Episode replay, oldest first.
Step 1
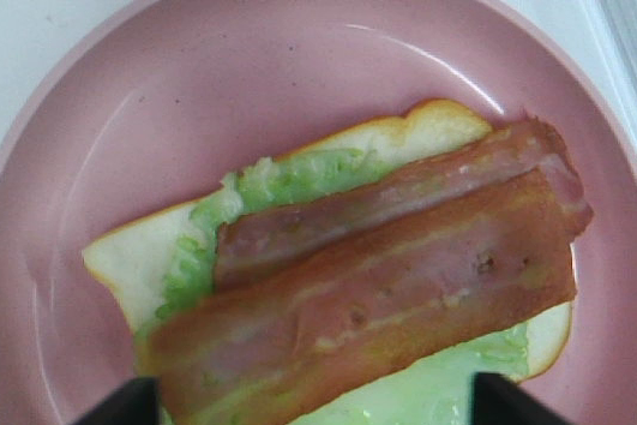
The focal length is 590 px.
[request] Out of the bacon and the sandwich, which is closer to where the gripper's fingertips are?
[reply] the sandwich
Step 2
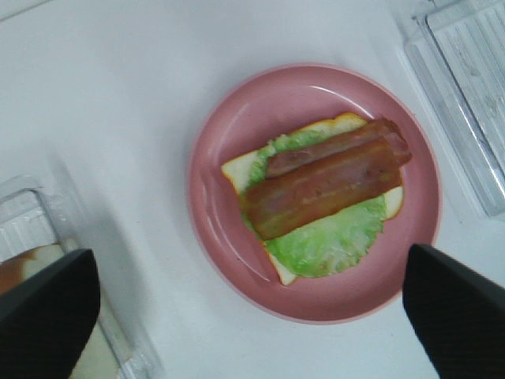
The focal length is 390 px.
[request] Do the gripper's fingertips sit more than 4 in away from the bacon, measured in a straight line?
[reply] yep
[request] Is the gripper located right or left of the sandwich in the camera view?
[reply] left
